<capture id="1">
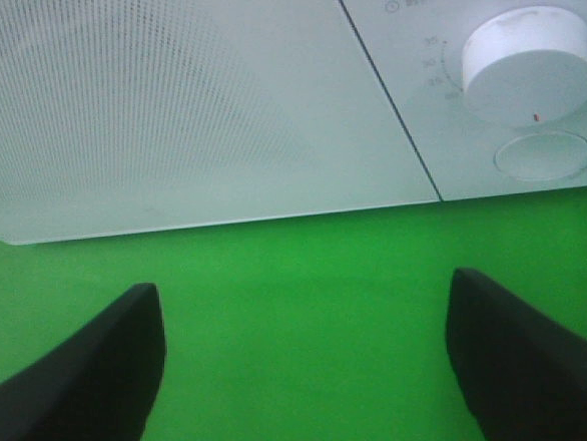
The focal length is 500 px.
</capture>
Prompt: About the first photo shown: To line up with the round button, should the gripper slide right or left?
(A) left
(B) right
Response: (B)

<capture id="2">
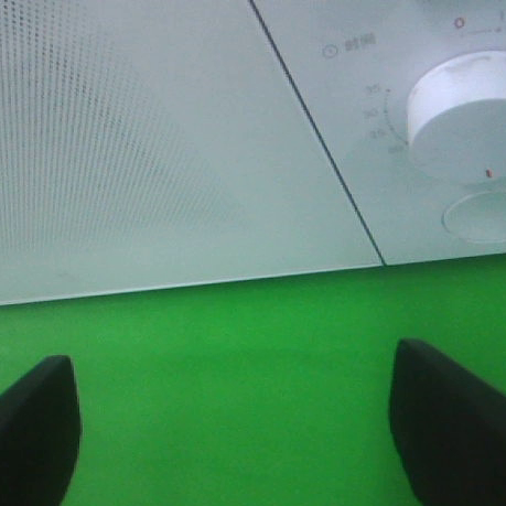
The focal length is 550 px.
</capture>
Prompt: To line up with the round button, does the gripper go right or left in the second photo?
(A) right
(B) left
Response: (A)

